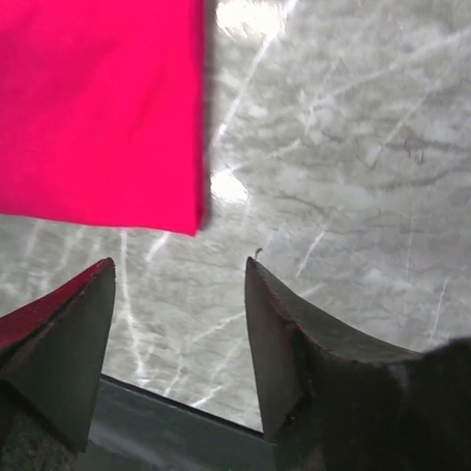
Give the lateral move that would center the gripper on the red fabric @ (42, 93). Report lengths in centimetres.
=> It comes to 8.3 cm to the left.
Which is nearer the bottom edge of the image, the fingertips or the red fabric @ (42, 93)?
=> The fingertips are closer to the bottom edge than the red fabric @ (42, 93).
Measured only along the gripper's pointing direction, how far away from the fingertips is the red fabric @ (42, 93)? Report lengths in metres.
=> Close to 0.127 m.
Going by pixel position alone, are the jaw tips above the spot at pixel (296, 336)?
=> Yes.
